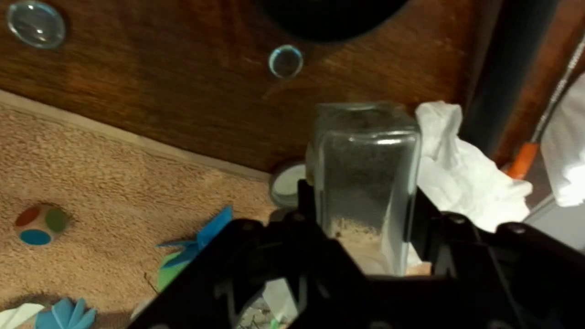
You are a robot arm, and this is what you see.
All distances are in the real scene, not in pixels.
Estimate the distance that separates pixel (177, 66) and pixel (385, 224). 13.4 centimeters
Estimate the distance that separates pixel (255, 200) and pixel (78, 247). 13.2 centimeters
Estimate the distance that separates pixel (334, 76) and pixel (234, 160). 8.7 centimeters
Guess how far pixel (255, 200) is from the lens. 25.1 centimeters
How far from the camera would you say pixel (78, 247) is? 24.4 centimeters
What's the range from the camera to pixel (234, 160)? 23.1 centimeters
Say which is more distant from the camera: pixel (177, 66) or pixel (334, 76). pixel (334, 76)
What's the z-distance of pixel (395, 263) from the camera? 16.4 centimeters
